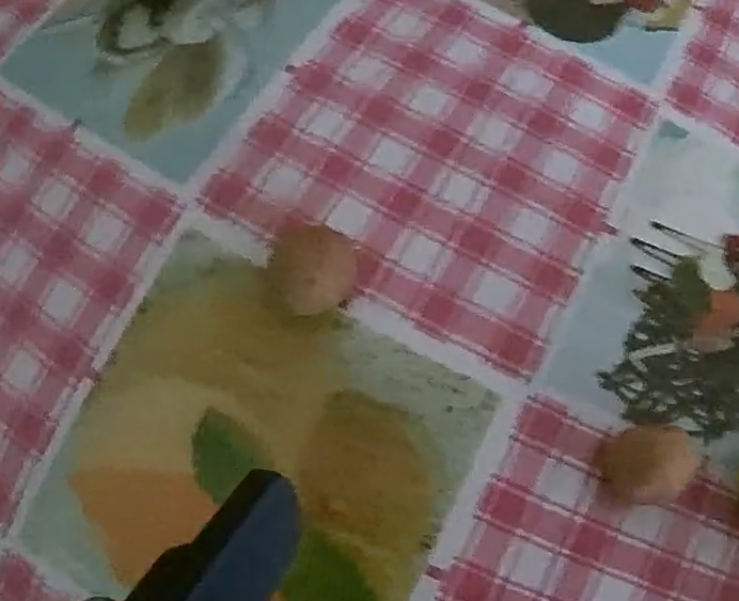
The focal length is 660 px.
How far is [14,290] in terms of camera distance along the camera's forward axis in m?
0.197

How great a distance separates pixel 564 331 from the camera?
19.3cm

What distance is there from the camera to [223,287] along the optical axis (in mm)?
197

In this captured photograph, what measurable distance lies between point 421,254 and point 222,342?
66 mm

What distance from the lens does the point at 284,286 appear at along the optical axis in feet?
0.590

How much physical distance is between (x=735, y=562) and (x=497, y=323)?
10.6cm

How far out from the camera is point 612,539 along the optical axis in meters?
0.172

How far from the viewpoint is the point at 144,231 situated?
0.203m

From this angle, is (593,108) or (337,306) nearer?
(337,306)

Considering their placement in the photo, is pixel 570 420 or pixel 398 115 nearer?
pixel 570 420

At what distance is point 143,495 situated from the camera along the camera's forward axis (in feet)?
0.582

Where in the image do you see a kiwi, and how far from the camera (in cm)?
[648, 463], 16.0 cm

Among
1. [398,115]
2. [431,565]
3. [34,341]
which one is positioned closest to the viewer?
[431,565]

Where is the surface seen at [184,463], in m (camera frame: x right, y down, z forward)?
(-0.055, 0.046, 0.181)

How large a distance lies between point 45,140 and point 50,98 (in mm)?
18

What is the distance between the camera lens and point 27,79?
0.224m

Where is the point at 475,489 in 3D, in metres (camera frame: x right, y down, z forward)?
(0.028, 0.053, 0.178)

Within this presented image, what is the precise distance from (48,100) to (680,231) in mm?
236
